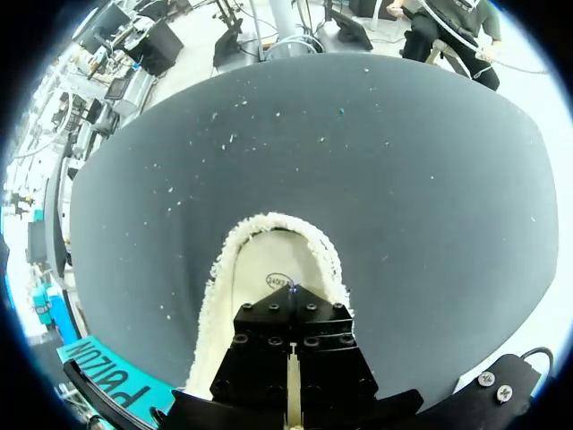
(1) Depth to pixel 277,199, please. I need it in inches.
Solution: 5.5 in.
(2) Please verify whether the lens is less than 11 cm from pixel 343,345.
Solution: Yes.
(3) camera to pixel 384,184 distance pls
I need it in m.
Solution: 0.128 m.
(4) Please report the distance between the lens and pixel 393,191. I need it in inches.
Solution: 5.0 in.
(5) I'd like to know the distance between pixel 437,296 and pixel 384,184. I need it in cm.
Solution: 10.8 cm.
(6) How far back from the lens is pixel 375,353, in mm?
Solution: 122 mm.
